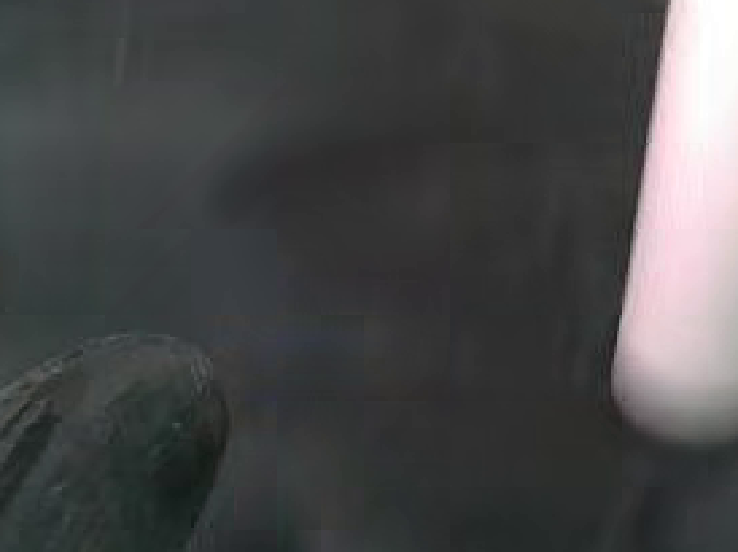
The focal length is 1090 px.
Q1. Say the depth of the point at (181, 531). I need it in inches. Leave out the unit.
A1. 3.6

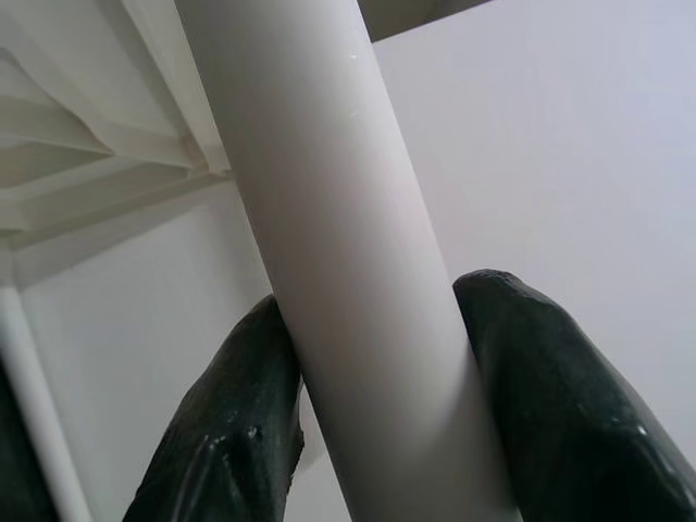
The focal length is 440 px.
Q2. Say the depth of the point at (405, 395). I need it in inches. Leave out the unit.
A2. 2.7

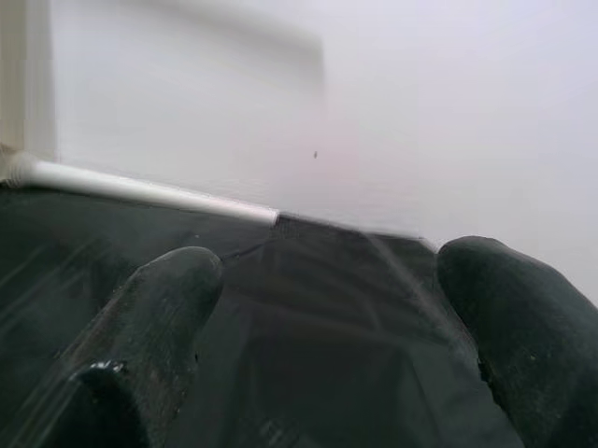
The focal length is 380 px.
Q3. Say the depth of the point at (508, 353). I need it in inches. Leave out the unit.
A3. 2.9

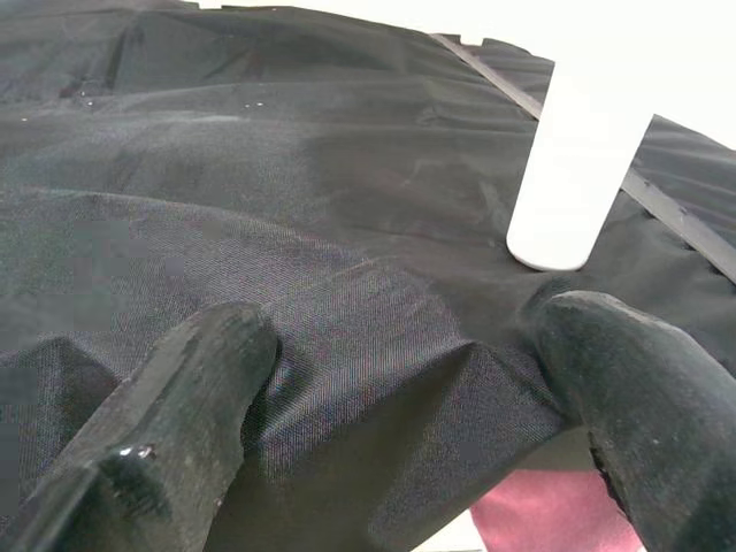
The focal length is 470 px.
Q4. Say the depth of the point at (476, 97). I need it in inches. Leave out the unit.
A4. 11.5

